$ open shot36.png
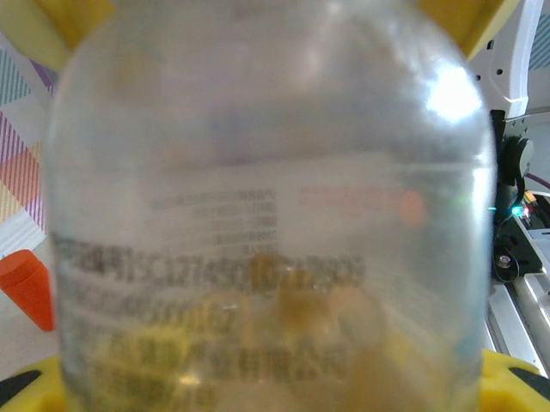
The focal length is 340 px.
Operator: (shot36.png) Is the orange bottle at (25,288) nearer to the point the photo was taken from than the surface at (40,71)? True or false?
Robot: true
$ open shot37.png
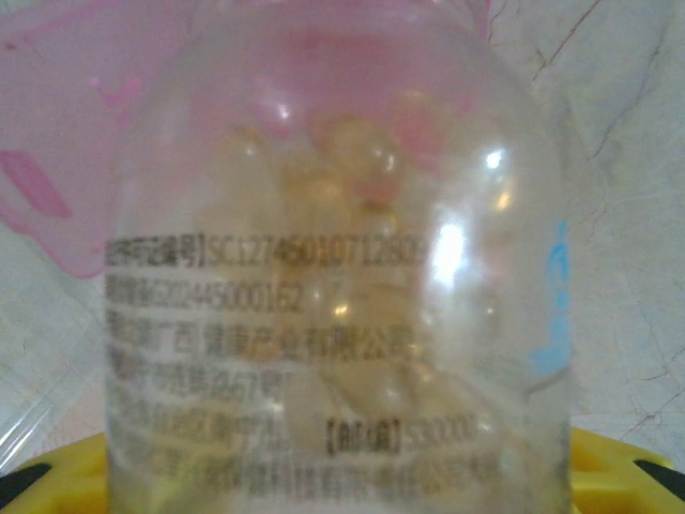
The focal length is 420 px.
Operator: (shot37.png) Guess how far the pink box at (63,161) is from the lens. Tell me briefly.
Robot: Somewhere near 12.4 centimetres.
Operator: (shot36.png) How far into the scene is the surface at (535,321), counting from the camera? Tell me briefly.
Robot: 31.0 centimetres or so.
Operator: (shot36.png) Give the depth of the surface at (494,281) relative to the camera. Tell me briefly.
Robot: Maybe 35.5 centimetres.
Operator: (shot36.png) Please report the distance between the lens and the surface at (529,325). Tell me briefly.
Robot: I'd say 30.9 centimetres.
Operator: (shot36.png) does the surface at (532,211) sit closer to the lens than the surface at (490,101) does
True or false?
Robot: false
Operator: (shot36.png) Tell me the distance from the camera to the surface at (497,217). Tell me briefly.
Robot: It's about 39.5 centimetres away.
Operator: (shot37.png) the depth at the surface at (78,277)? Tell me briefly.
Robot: Looks like 16.4 centimetres.
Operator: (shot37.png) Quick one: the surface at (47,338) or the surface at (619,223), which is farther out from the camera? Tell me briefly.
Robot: It would be the surface at (47,338).
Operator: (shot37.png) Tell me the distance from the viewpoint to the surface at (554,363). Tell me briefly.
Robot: I'd estimate 11.6 centimetres.
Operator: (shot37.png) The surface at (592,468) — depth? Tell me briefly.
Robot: Looks like 6.2 centimetres.
